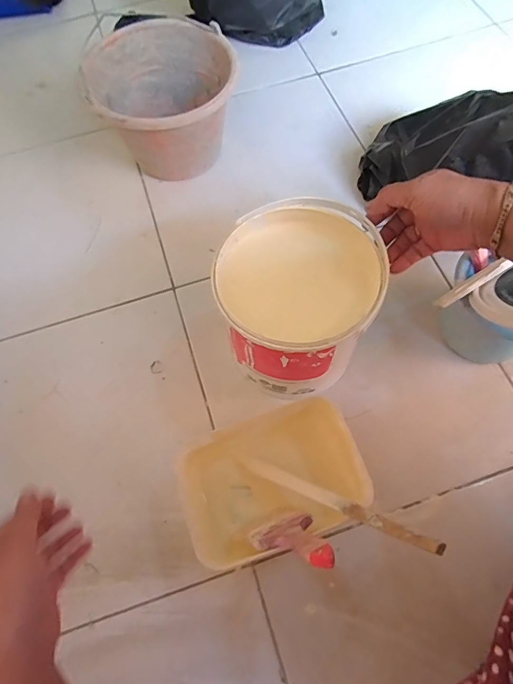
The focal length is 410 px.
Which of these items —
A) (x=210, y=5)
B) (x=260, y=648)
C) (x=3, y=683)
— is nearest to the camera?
(x=3, y=683)

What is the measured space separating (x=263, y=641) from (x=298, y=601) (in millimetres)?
55

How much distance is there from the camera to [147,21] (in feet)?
2.164

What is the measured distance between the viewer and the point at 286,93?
2.669 feet

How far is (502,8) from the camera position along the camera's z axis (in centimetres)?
114.0

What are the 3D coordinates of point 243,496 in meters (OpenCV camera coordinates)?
(-0.016, 0.191, 0.511)

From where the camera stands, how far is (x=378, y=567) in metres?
0.471

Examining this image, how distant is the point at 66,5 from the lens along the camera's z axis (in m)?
0.928

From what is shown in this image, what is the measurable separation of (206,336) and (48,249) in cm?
30.3

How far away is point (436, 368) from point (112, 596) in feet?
1.613

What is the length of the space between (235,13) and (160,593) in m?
0.956

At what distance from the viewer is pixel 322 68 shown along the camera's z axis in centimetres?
84.7

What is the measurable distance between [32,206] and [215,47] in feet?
1.267

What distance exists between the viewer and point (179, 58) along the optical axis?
0.694 meters

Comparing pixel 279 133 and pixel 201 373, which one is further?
pixel 279 133

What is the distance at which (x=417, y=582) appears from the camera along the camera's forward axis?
18.24 inches

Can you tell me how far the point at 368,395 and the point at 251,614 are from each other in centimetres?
29.2

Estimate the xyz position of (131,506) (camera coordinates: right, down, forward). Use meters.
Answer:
(-0.157, 0.206, 0.518)

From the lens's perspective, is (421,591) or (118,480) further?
(118,480)

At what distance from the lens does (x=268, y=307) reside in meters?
0.438

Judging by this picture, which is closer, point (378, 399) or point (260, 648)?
point (260, 648)

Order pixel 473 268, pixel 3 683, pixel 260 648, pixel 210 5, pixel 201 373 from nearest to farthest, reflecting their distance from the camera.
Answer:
1. pixel 3 683
2. pixel 260 648
3. pixel 473 268
4. pixel 201 373
5. pixel 210 5

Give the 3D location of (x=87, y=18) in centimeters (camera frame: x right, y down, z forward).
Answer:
(-38.0, -73.1, 93.1)
